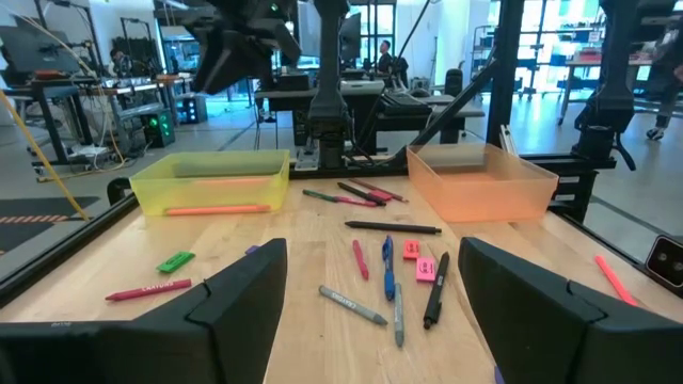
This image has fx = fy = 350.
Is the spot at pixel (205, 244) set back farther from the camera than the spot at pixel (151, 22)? no
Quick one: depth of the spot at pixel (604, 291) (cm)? Depth: 37.2 cm.
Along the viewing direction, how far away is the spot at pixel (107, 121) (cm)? 389.2 cm from the camera.
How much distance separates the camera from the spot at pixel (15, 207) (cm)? I'd say 289.4 cm.
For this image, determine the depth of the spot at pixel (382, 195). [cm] It's about 65.0 cm away.
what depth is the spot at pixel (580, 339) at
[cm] It's roughly 6.0 cm from the lens.
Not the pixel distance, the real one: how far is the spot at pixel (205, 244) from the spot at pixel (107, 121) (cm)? approx 431.6 cm
